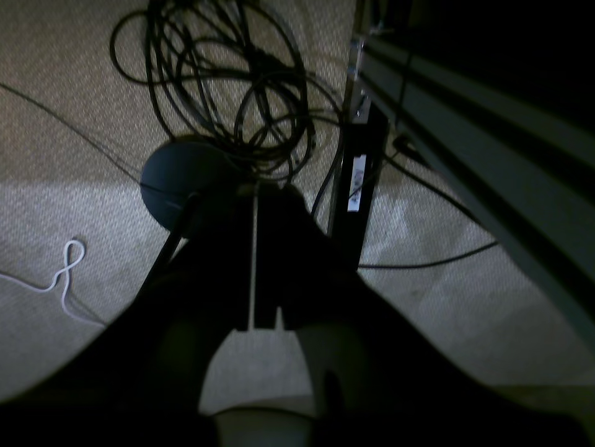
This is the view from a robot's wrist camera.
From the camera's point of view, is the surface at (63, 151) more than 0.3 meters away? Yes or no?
Yes.
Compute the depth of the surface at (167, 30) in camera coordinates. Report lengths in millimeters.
Roughly 396 millimeters.
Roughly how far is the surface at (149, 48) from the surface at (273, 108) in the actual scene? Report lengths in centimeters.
17 centimeters or so.
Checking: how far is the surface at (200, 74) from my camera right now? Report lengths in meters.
Approximately 0.42 meters.
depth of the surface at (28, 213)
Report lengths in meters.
It's roughly 0.53 meters from the lens.
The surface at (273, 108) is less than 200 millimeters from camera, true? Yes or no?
No.
